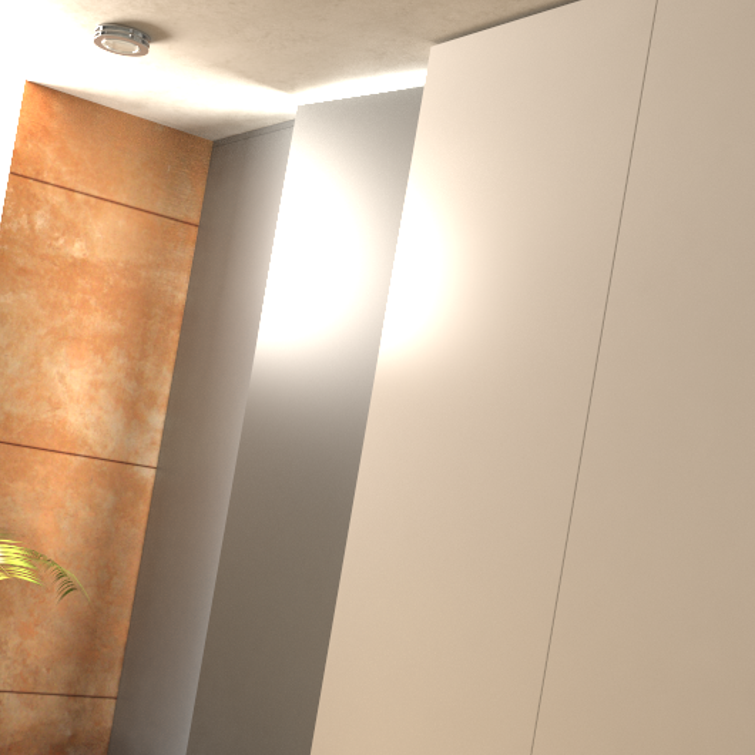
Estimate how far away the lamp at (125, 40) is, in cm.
390.8
